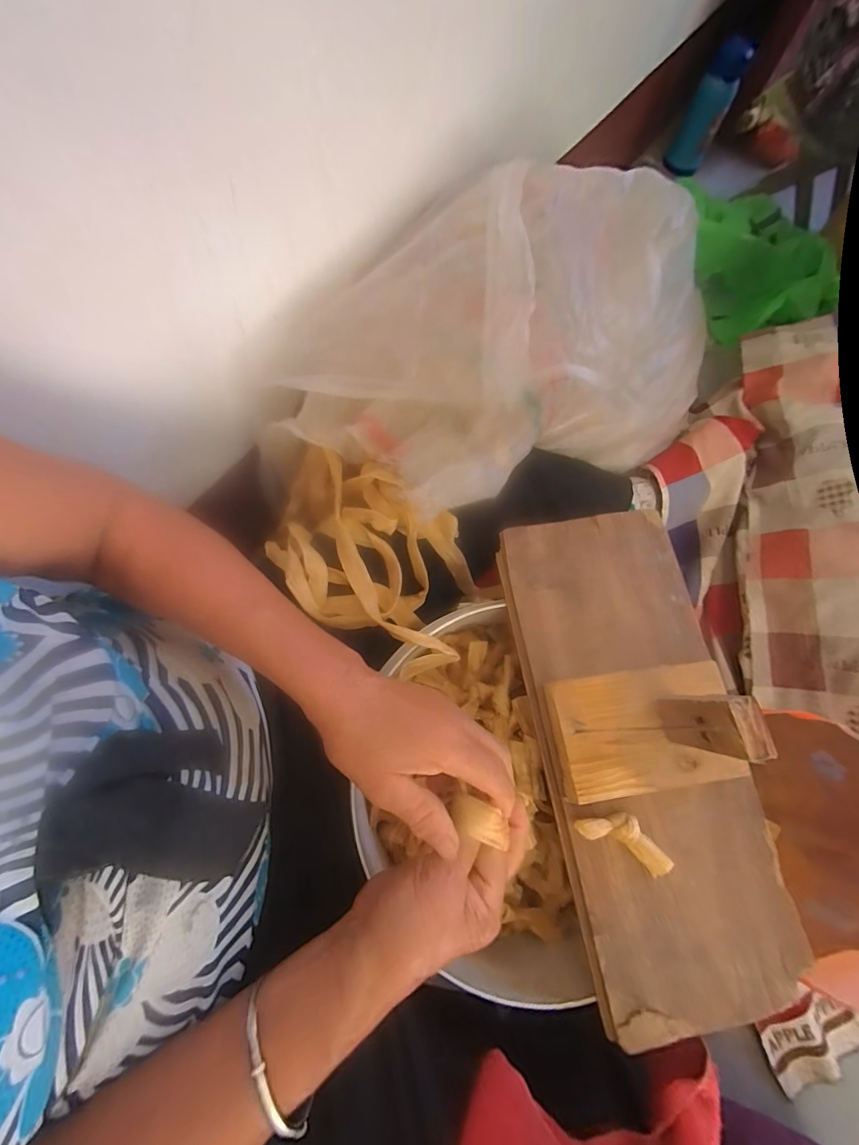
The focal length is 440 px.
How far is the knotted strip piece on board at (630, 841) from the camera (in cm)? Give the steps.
Edges: (576, 820), (670, 873)
Physical span ≈ 8.0 cm
Span in the image = √((670 − 576)² + (873 − 820)²) = 108 px
Depth = focal length × physical span ÷ span in the image = 440 × 8.0 ÷ 108 = 32.6 cm
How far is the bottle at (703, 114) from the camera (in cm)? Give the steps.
Edges: (744, 36), (674, 175)
Physical span ≈ 33.1 cm
Span in the image = √((744 − 674)² + (175 − 36)²) = 156 px
Depth = focal length × physical span ÷ span in the image = 440 × 33.1 ÷ 156 = 93.4 cm
